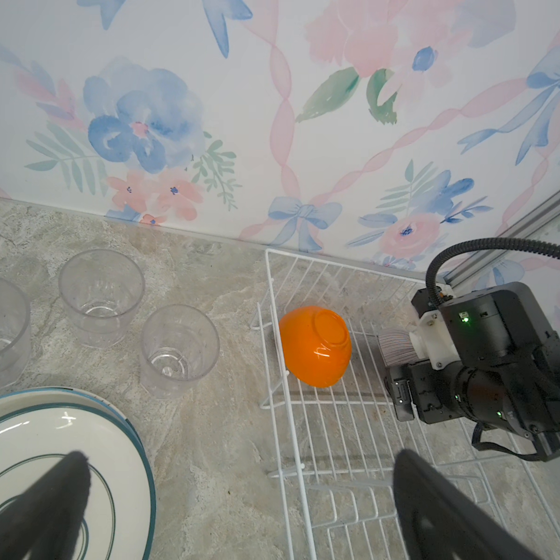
Tell the distance of the fingers tips to the orange bowl at (315,337). Don't use digits. thirty-four centimetres
